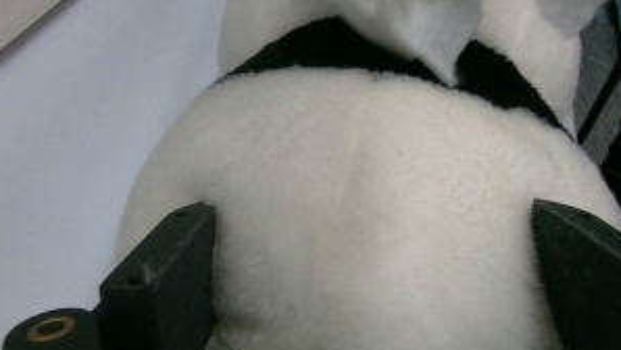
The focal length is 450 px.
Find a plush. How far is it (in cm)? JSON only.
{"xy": [369, 176], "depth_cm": 8.8}
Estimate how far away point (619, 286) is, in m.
0.069
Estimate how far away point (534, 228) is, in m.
0.092
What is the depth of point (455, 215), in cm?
8.7
